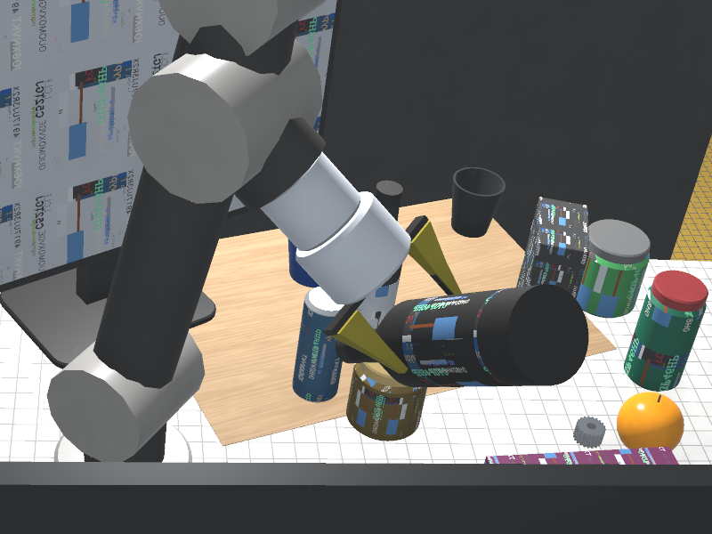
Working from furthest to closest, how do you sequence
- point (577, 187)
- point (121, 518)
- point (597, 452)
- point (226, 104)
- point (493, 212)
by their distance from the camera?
point (577, 187) → point (493, 212) → point (597, 452) → point (226, 104) → point (121, 518)

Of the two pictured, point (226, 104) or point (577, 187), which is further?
point (577, 187)

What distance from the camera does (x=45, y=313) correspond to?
1.630 m

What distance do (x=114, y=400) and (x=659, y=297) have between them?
668 mm

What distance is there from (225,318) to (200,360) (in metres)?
0.299

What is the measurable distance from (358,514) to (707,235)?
7.908 feet

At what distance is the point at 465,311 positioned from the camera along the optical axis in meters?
1.075

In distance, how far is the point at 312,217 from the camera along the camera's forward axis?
1.084 metres

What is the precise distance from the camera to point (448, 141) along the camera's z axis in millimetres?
2141

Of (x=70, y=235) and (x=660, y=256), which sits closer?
(x=70, y=235)

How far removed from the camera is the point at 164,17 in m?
1.480

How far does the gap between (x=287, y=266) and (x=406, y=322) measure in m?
0.659

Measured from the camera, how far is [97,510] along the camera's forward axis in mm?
866

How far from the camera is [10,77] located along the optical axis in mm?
1394

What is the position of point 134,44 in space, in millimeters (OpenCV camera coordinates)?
(-236, -237, 1474)

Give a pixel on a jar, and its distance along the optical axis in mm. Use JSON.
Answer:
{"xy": [666, 330], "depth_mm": 1625}

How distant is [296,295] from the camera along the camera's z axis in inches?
68.60

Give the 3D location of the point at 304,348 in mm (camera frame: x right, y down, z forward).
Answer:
(-57, 91, 1542)
